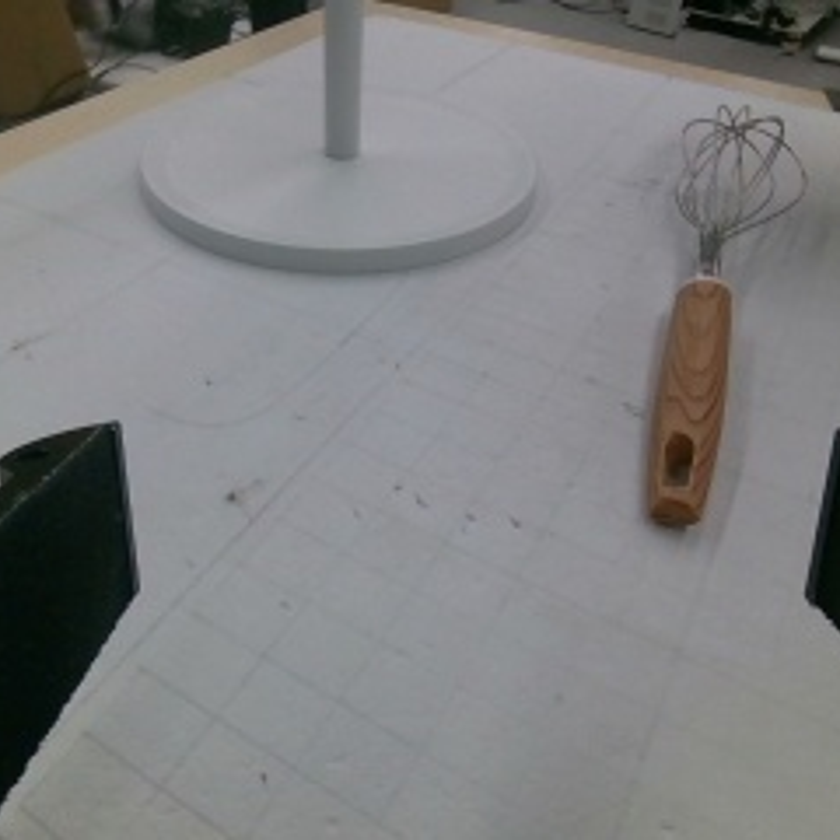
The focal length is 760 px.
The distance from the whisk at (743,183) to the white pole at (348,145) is 9.1 in.
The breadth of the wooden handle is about 0.9 in.
